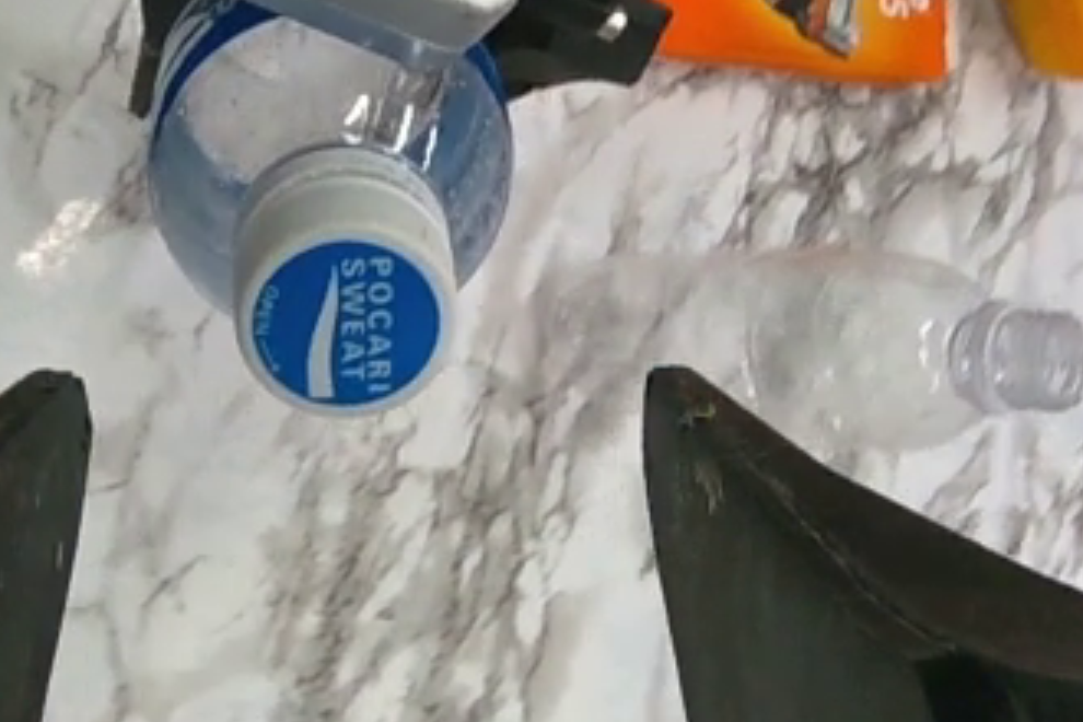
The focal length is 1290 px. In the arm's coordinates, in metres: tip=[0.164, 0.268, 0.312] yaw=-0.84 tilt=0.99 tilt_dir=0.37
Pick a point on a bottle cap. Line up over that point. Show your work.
Bottle cap: pixel (342, 234)
Where the gripper would land: (285, 388)
Gap right in the picture ≈ 0.004 m
Gap up in the picture ≈ 0.019 m
Picture right, in the arm's axes = (cos(yaw), sin(yaw)) = (cos(-0.84), sin(-0.84)) = (0.667, -0.745)
Picture up, in the arm's axes = (-sin(yaw), cos(yaw)) = (0.745, 0.667)
Move = gap right × picture right + gap up × picture up = 0.004 × (0.667, -0.745) + 0.019 × (0.745, 0.667) = (0.017, 0.010) m
Target = tip + move = (0.164, 0.268) + (0.017, 0.010) = (0.181, 0.278) m
Distance to move = √(0.017² + 0.010²) = 0.01972 m
Already lined up (within 0.02 m)? 0.01972 < 0.02, so yes
